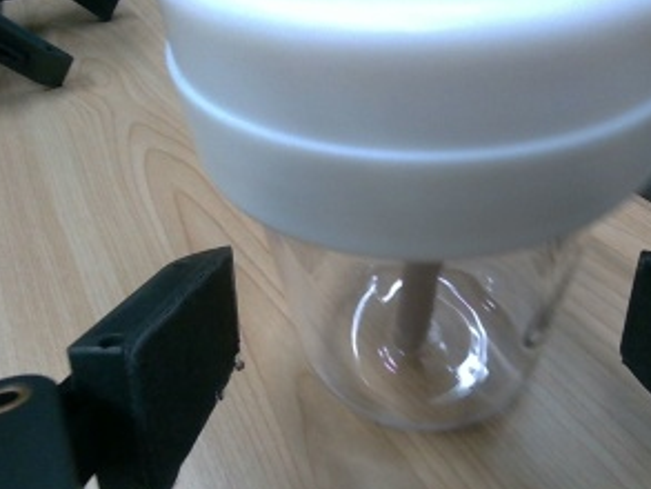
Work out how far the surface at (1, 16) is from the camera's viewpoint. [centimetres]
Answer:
27.5
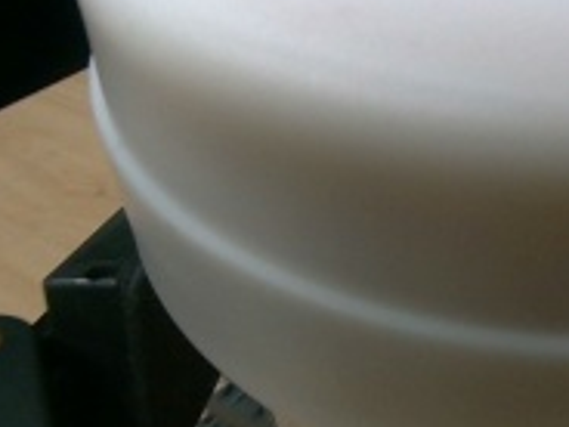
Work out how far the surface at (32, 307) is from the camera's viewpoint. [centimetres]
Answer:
37.0
